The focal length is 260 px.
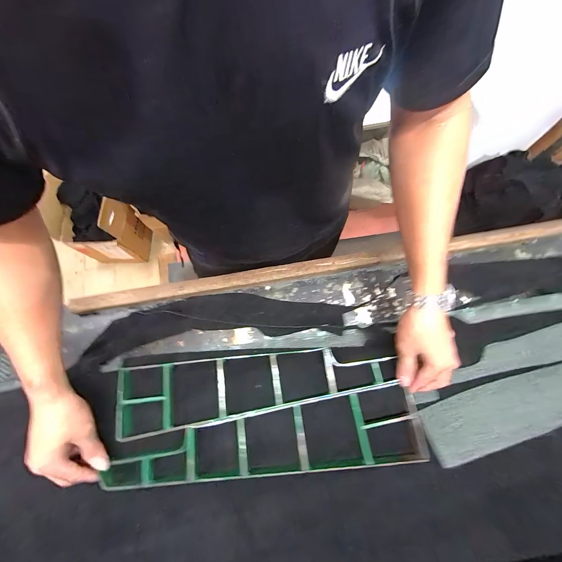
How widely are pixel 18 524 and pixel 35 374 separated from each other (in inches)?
9.88

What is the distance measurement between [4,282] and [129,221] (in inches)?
52.05

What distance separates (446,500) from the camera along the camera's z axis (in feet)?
1.29

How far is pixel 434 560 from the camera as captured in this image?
1.184 feet

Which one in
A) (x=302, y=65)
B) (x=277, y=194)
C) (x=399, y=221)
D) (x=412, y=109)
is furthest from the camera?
(x=399, y=221)

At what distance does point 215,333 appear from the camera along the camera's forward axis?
19.53 inches

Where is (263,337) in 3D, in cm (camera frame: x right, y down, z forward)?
(-3.4, 10.7, 49.1)

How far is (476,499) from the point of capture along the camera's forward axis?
1.282 feet

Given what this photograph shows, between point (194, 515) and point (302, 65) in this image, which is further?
point (194, 515)

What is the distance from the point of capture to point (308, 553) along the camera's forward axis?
0.38 meters

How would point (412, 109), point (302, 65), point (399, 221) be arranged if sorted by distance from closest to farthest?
point (302, 65) → point (412, 109) → point (399, 221)

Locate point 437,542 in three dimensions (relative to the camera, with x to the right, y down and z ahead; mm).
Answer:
(225, 376, 370)

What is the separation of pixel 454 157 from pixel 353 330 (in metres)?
0.29

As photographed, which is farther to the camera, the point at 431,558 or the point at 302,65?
the point at 431,558

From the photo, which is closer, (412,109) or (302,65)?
(302,65)

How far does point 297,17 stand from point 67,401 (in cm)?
49.5

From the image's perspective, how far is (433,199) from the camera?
335mm

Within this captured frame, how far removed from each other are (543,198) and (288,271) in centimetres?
125.7

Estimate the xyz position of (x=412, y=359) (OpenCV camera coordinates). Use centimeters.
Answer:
(18.9, 11.3, 37.0)

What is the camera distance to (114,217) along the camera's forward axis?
1.37 m

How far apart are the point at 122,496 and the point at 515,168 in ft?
5.98

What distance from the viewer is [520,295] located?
0.48 meters

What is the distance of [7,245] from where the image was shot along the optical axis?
32.1 cm
